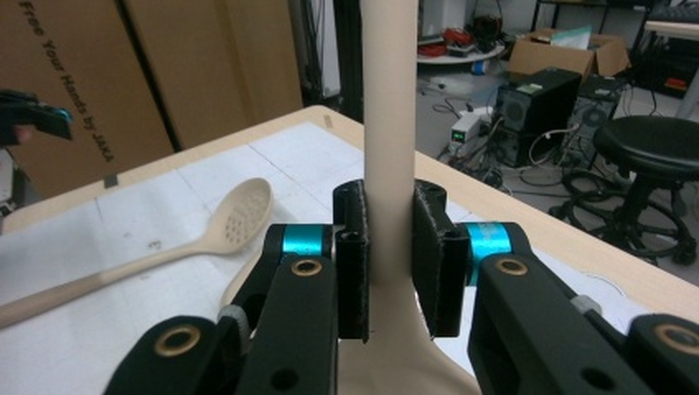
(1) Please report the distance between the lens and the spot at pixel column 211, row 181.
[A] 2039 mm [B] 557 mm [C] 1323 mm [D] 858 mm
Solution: B
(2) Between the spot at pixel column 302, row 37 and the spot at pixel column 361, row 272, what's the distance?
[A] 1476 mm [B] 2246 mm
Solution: B
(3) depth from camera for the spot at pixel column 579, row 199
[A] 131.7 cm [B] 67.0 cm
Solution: A
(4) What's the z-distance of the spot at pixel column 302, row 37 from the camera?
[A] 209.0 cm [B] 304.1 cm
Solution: A
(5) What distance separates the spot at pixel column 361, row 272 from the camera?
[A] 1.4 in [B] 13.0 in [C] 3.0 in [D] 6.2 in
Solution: C
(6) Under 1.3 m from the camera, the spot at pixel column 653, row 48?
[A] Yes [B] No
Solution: B
